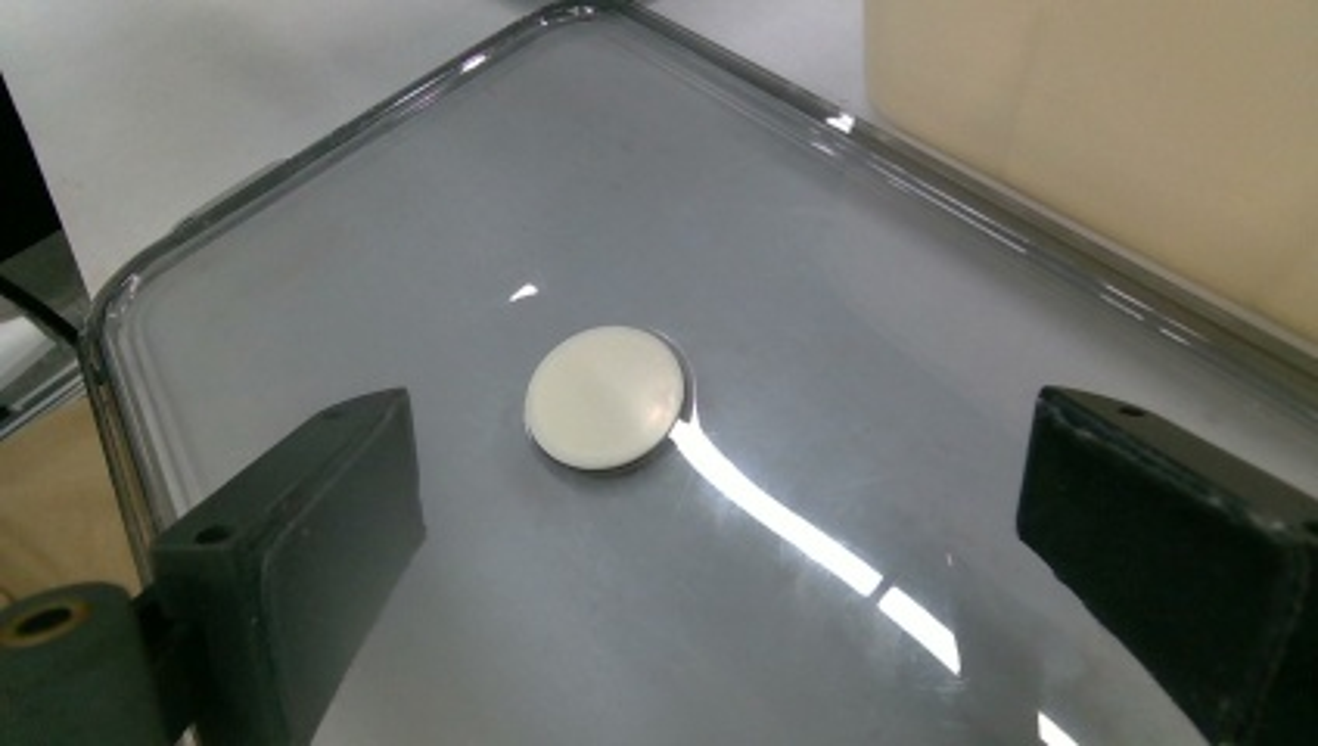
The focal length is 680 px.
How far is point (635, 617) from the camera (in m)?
0.127
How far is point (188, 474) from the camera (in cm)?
16.6
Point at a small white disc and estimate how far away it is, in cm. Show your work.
Position in the image: (607, 393)
Opposite edges: (526, 397), (682, 397)
Apparent size = 682 − 526 = 156 px
Physical size ≈ 3.5 cm
Distance from the camera = focal length × physical size / apparent size = 680 × 3.5 / 156 = 15.3 cm
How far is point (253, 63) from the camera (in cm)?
27.0
